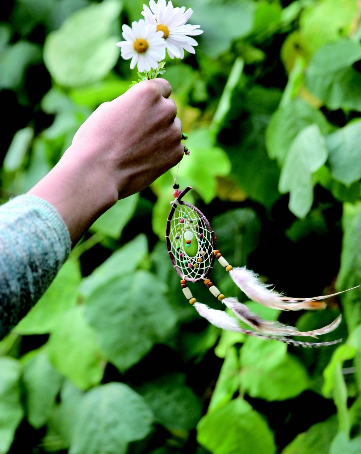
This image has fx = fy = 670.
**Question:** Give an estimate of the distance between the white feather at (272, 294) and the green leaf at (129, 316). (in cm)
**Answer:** Roughly 39 cm

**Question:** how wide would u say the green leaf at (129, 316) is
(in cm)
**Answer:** Roughly 11 cm

